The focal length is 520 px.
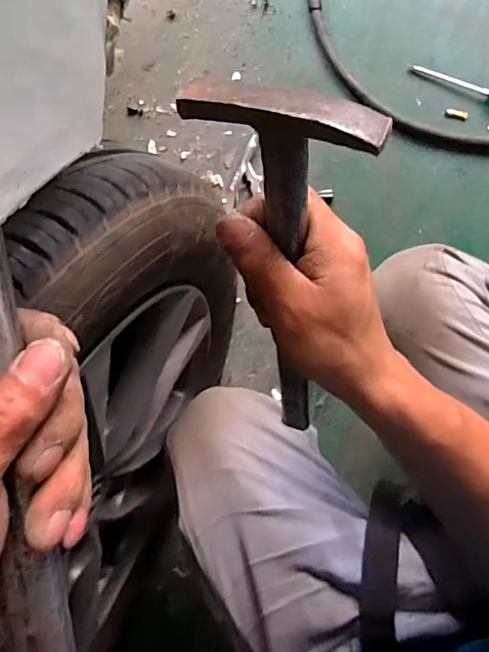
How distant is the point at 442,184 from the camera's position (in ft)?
2.63

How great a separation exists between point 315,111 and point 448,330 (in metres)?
0.28

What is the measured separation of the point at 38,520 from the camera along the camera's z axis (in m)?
0.23

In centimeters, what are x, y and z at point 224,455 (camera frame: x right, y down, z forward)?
(-1.6, 12.4, 58.4)

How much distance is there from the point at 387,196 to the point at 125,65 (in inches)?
20.97

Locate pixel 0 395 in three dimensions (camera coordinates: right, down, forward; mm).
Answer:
(-87, 22, 214)

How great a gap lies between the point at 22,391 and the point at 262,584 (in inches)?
15.06

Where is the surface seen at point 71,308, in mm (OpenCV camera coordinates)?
(-96, -14, 316)

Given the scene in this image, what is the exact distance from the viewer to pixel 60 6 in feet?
0.60

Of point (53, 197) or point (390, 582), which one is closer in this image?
point (53, 197)

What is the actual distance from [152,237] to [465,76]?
0.74 m

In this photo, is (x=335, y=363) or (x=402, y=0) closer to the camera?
(x=335, y=363)

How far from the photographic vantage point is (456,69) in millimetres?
815

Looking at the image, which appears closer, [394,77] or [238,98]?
[238,98]

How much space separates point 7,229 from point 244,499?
36.0 centimetres

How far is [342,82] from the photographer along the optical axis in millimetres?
820

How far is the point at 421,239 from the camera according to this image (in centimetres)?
80.9

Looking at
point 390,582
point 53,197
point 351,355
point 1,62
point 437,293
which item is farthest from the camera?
point 390,582

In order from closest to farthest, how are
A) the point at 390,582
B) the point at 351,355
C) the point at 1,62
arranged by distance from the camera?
the point at 1,62
the point at 351,355
the point at 390,582

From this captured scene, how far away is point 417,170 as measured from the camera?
0.80m

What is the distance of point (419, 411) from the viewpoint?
0.982ft

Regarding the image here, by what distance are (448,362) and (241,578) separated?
11.08 inches

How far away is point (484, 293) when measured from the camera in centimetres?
45.4
